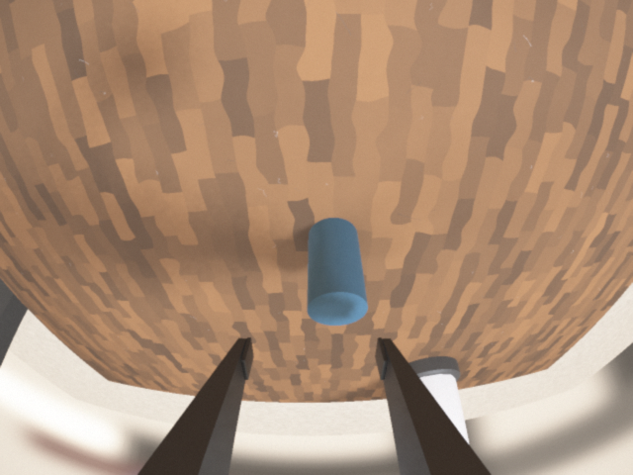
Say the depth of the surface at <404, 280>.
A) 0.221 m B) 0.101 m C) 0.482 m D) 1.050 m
A
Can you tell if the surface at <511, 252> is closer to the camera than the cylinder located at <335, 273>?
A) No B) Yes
A
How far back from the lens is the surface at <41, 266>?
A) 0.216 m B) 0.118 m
A
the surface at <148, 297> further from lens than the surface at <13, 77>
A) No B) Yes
B
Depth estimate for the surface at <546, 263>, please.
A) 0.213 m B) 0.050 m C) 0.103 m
A
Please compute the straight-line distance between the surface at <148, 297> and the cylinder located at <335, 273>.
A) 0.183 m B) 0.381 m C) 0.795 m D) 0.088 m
A
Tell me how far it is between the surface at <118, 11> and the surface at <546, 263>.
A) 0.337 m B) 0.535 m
A
